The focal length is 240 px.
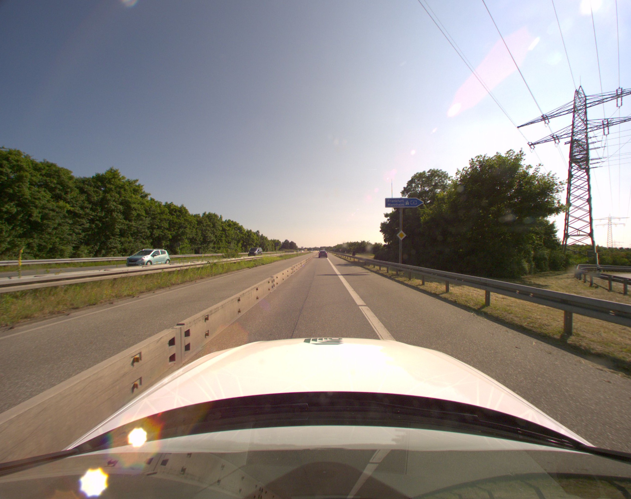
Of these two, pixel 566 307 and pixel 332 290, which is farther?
pixel 332 290

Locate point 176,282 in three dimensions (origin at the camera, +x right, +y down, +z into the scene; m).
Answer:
(-6.65, 1.58, 10.96)

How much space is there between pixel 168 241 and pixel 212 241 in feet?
40.0

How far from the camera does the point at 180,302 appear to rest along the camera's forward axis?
7.46m

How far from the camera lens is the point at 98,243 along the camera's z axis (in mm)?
25921

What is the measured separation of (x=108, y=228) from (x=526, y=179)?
40.3 meters

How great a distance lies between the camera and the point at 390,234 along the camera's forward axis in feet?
117

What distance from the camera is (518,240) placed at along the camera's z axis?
20552mm

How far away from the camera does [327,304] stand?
6.90 metres

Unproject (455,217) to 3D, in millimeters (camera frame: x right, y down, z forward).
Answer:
(12130, -2648, 21064)

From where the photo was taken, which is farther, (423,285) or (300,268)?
(300,268)

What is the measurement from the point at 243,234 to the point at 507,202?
6596cm

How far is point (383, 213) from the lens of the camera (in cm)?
3463

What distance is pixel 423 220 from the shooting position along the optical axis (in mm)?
24577

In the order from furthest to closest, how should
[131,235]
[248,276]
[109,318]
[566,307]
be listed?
[131,235], [248,276], [109,318], [566,307]

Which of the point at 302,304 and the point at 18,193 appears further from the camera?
the point at 18,193

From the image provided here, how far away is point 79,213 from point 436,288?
106 ft

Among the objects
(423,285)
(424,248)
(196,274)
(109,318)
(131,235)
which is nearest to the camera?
(109,318)

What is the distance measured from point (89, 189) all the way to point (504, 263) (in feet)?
133

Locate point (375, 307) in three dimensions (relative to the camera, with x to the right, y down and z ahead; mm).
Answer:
(1520, 1589, 6444)

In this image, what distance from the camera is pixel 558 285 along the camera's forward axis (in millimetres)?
15043

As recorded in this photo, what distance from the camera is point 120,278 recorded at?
852 cm

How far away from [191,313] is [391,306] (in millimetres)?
5225
